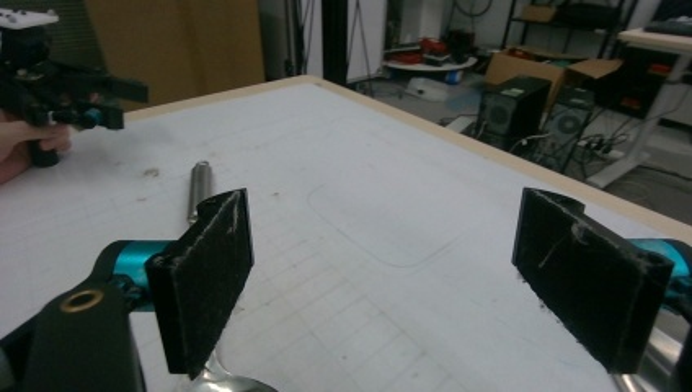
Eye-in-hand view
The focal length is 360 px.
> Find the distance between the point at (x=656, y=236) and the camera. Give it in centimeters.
32.1 centimeters
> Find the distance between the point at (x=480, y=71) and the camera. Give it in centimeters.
303.1 centimeters
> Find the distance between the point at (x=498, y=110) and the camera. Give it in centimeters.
157.6 centimeters
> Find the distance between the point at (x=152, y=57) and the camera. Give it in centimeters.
159.7 centimeters
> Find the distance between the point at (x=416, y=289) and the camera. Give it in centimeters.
26.9 centimeters
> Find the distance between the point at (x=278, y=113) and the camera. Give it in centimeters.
56.0 centimeters
